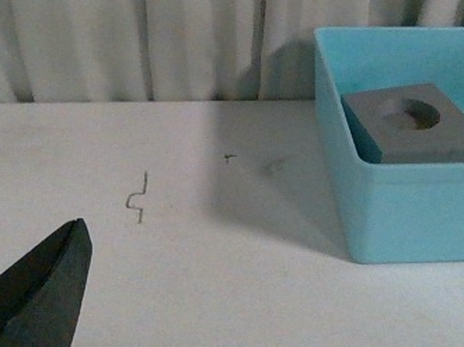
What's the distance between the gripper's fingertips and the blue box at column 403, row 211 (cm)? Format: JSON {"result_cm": 31.4}
